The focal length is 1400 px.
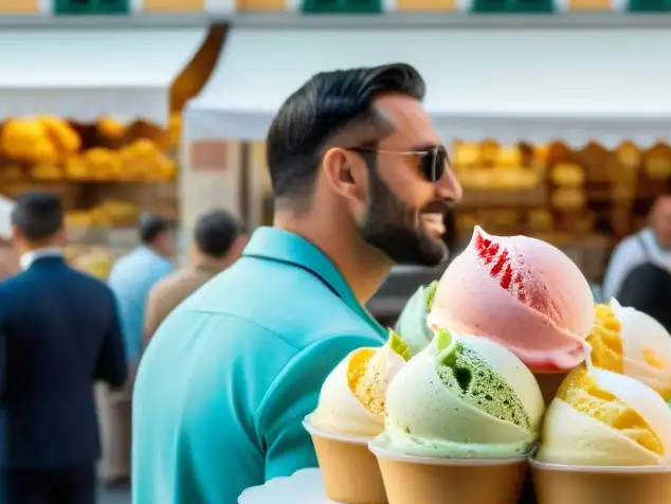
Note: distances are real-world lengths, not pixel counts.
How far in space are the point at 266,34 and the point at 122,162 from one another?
2044 millimetres

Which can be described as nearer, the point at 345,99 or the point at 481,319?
the point at 481,319

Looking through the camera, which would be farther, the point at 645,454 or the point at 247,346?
the point at 247,346

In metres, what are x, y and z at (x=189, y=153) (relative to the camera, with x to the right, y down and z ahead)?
(-1.57, -1.07, 15.21)

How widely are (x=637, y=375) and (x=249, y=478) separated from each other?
0.64 m

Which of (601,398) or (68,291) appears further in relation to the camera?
(68,291)

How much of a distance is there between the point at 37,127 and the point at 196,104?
11.2 feet

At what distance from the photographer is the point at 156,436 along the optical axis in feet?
8.01

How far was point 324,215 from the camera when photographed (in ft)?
8.14

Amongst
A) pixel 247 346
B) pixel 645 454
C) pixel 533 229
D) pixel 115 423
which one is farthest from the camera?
pixel 533 229

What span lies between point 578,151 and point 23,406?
10434 mm

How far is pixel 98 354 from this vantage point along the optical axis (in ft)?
20.5

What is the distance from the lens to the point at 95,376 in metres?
6.28

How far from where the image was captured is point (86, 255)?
43.0ft

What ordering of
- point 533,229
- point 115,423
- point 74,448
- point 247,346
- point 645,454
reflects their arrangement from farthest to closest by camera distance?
point 533,229
point 115,423
point 74,448
point 247,346
point 645,454

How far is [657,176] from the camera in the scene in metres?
15.3

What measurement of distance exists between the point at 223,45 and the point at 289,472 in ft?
41.8

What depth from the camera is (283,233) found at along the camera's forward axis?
2.49 metres

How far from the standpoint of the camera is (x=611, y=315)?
7.02 ft

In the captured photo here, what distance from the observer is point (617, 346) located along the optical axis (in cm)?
209

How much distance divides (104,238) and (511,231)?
4.29m

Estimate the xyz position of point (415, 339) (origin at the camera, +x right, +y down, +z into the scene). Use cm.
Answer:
(13, 15, 236)

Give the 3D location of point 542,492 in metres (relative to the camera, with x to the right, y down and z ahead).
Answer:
(0.28, 0.33, 1.92)
